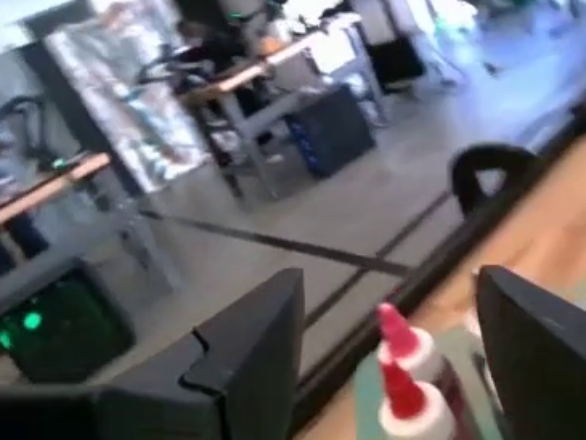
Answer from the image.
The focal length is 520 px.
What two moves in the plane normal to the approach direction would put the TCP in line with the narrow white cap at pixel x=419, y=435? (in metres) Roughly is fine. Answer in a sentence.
Getting the TCP in line with the narrow white cap at pixel x=419, y=435 takes 0.02 metres to the right and 0.10 metres down.

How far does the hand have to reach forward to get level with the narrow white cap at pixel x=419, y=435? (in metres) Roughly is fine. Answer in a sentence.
The fingertips would draw level with the narrow white cap at pixel x=419, y=435 after a forward move of 0.06 metres.

